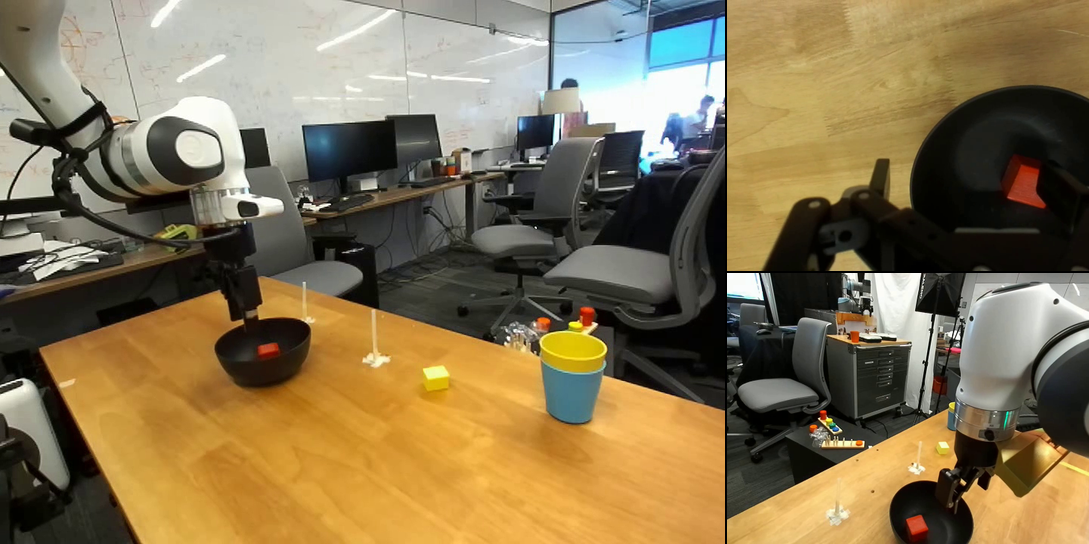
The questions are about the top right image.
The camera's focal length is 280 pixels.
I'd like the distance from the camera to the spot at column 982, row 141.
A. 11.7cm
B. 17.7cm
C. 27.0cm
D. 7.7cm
C
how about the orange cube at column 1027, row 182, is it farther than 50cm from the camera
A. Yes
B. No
B
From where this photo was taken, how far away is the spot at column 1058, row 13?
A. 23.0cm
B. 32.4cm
A
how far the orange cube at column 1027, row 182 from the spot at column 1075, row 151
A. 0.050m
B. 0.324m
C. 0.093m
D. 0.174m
A
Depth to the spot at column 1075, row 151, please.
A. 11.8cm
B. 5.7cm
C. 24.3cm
C
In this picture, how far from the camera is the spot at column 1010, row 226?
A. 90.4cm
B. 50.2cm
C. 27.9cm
C
